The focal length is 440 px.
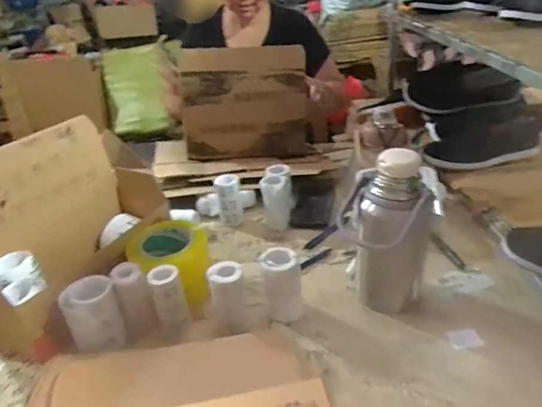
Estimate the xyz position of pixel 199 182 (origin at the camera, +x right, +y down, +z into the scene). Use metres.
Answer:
(-0.160, -0.046, 0.971)

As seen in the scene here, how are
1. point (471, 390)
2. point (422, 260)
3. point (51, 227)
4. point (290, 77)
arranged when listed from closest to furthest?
point (471, 390), point (422, 260), point (51, 227), point (290, 77)

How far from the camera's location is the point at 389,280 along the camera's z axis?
61.7 centimetres

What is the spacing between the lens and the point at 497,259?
74.5 cm

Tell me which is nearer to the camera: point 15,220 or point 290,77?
point 15,220

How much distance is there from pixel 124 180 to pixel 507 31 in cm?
85.6

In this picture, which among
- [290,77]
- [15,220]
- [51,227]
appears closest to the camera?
[15,220]

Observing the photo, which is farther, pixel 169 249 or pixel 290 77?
pixel 290 77

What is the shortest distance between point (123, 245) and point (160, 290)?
0.132 m

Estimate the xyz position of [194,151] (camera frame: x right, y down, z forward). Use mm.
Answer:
(-187, -127, 1062)

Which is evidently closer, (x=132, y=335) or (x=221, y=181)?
(x=132, y=335)

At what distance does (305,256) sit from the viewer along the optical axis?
758mm

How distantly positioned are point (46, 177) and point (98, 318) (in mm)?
281

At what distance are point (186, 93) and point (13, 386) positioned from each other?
2.248 feet

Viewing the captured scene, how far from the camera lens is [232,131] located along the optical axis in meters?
1.064

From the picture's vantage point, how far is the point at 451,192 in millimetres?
937

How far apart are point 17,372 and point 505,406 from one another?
62.0 centimetres

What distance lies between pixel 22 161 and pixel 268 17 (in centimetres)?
92.8

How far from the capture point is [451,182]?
3.123 ft

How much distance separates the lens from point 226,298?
60.5cm

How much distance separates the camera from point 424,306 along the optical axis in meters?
0.652

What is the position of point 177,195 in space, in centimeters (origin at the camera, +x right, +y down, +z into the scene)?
(-19.8, -1.7, 92.2)

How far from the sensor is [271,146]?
3.623 feet
